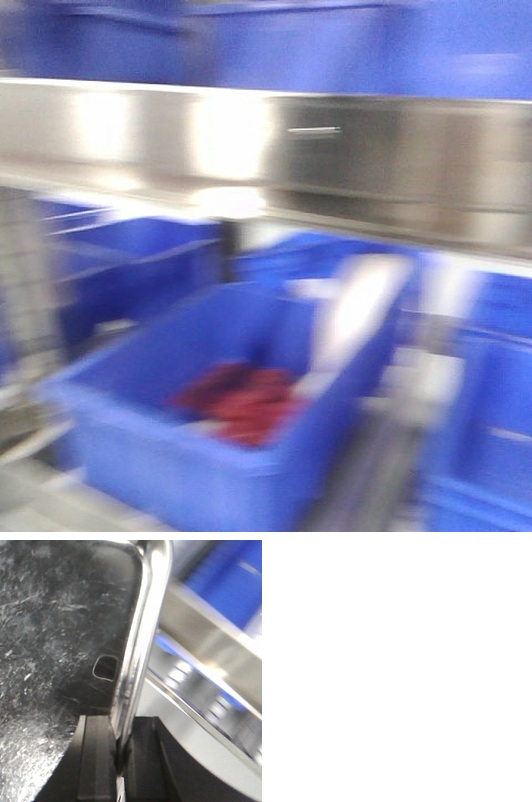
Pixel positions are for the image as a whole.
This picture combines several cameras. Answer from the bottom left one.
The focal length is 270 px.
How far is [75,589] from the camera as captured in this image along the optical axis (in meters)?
0.126

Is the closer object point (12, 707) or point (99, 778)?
point (99, 778)

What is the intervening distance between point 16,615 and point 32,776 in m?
0.082

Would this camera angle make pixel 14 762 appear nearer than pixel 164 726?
No

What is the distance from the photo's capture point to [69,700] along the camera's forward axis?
134 mm

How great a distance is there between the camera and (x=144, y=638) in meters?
0.135

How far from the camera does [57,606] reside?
0.413 ft

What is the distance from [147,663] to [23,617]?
0.219 ft

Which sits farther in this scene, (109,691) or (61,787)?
(109,691)

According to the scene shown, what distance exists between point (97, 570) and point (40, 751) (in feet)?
0.311

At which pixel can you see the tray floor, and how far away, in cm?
(25,649), 13.1 cm

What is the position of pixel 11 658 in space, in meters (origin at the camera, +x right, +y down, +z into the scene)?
(-0.061, -0.006, 0.134)

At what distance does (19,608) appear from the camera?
0.128m

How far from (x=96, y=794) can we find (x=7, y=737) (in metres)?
0.088

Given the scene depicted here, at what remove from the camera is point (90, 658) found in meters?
0.131

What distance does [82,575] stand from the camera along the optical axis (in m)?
0.127

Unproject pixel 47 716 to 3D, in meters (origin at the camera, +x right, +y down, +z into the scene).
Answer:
(-0.042, 0.023, 0.137)

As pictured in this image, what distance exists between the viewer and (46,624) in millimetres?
128
